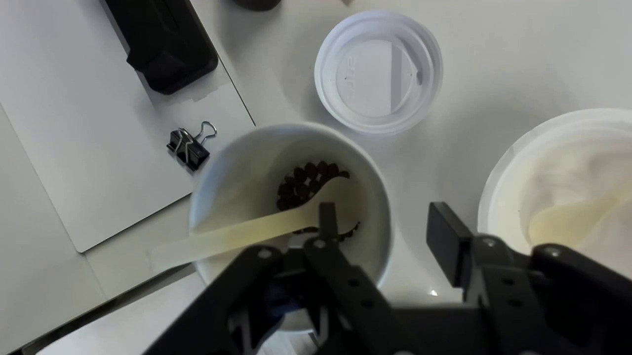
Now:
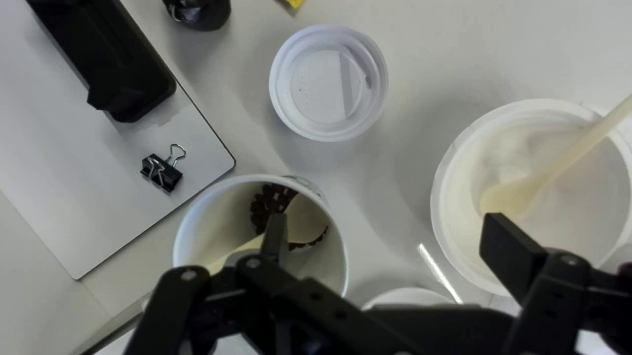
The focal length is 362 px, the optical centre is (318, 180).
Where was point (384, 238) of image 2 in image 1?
[416, 251]
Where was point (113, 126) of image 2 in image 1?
[147, 96]
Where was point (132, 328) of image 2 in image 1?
[130, 304]
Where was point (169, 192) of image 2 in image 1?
[192, 171]
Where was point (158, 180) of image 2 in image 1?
[184, 156]
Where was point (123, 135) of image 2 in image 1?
[155, 106]
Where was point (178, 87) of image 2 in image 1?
[220, 63]
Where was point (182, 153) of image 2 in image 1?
[213, 132]
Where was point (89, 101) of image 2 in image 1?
[128, 61]
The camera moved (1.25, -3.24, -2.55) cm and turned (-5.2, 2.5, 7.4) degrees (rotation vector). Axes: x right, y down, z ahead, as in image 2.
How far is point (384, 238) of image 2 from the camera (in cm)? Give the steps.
Same point in image 1: (416, 251)
Lens distortion: small
Without the rotation = (416, 251) rotated by (5.2, -2.5, -7.4) degrees = (404, 205)
Shift in y = 205 - 238 = -33 px
Pixels from centre = 205 - 180 = 25 px
Depth = (focal length · move down - pixels from centre · move ahead) / shift = (362 · (-3.24) - 25 · (-2.55)) / (-33) = (-1172.88 - (-63.75)) / (-33) = -1109.13 / (-33) = 33.6 cm
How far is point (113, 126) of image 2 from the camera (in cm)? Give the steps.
Same point in image 1: (147, 96)
Lens distortion: small
Without the rotation = (147, 96) rotated by (5.2, -2.5, -7.4) degrees = (111, 83)
Shift in y = 83 - 126 = -43 px
Pixels from centre = 83 - 180 = -97 px
Depth = (focal length · move down - pixels from centre · move ahead) / shift = (362 · (-3.24) - (-97) · (-2.55)) / (-43) = (-1172.88 - 247.35) / (-43) = -1420.23 / (-43) = 33.0 cm
